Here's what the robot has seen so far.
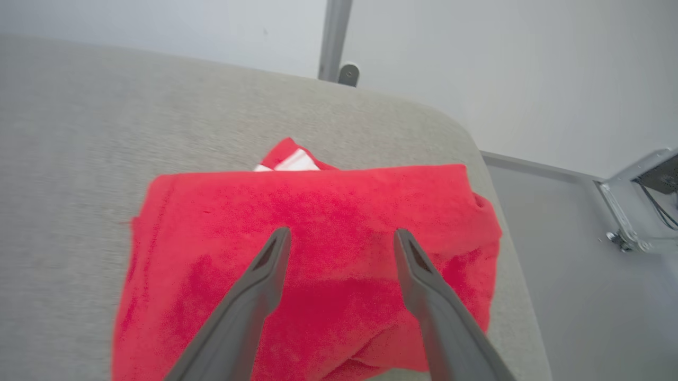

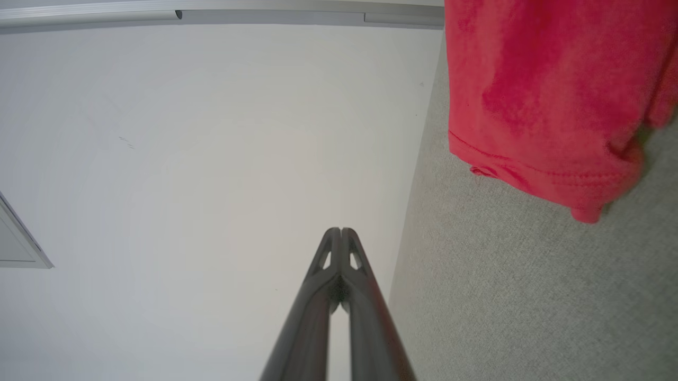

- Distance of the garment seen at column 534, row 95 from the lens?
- 0.142 m
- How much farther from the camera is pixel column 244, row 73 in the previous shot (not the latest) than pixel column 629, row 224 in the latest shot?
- 0.218 m
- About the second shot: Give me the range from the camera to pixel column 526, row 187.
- 0.154 m
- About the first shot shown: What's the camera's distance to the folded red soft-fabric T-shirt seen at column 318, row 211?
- 0.164 m
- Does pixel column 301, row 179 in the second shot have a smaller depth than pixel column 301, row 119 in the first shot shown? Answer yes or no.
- No
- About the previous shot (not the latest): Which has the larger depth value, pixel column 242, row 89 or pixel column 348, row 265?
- Pixel column 242, row 89
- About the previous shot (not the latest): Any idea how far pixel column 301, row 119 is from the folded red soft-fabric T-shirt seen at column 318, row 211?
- 0.168 m
